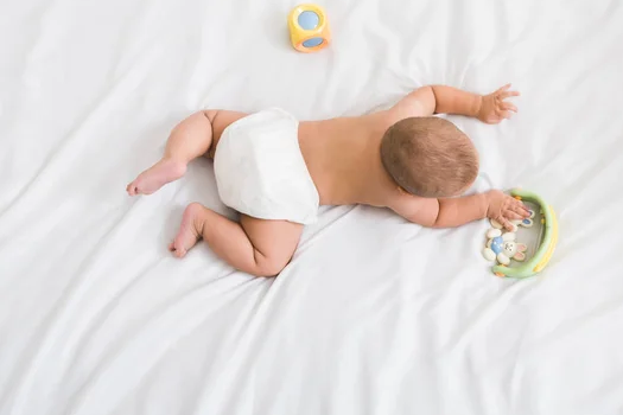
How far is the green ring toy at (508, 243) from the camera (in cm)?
115.6
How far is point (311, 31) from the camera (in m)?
1.34
